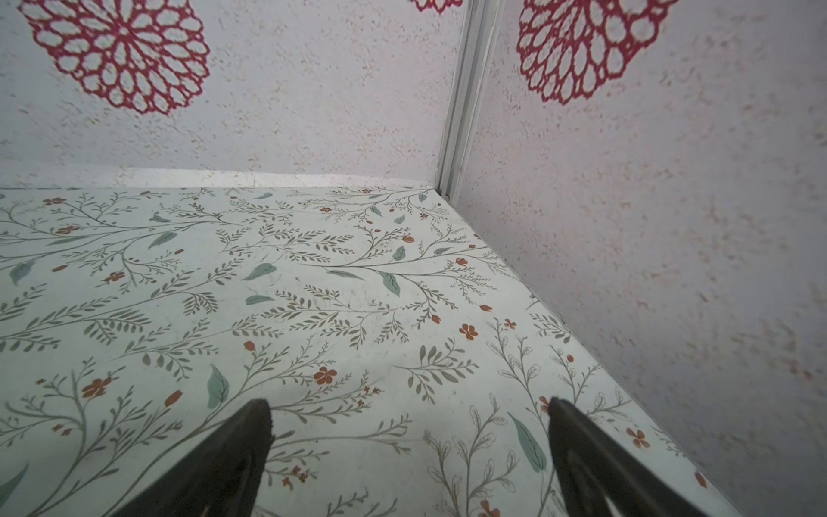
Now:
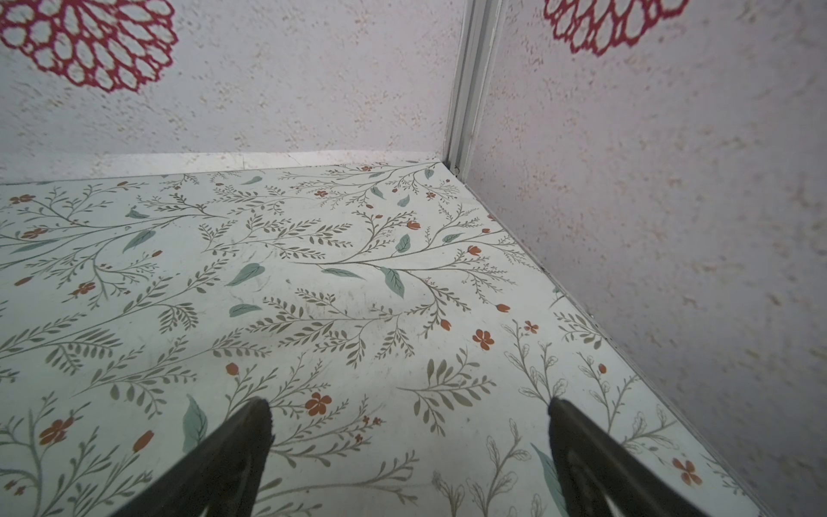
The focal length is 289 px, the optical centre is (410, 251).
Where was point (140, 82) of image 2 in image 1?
[171, 106]
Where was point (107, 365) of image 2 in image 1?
[138, 338]
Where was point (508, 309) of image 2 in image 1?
[490, 309]
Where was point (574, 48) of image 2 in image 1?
[544, 98]
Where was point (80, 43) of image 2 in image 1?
[125, 72]
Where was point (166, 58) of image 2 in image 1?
[196, 88]
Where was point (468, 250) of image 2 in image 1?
[456, 261]
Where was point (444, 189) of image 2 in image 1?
[435, 211]
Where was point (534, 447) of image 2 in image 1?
[510, 415]
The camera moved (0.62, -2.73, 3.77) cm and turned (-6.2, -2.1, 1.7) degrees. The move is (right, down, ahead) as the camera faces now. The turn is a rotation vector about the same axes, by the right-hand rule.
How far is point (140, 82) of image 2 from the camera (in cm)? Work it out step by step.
Match in image 1: (171, 106)
Lens distortion: small, but non-square pixels can throw off triangulation
Depth ~ 34.6 cm
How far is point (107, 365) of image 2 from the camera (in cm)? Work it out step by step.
Match in image 1: (138, 338)
Lens distortion: small
Without the rotation = (138, 338) rotated by (6.2, 2.1, -1.7) degrees = (166, 310)
Shift in x = 166 - 107 = 59 px
Pixels from centre = 166 - 410 = -244 px
Depth = (focal length * move right - pixels from centre * move ahead) / shift = (289 * 0.62 - (-244) * 3.77) / 59 = (179.18 - (-919.88)) / 59 = 1099.06 / 59 = 18.6 cm
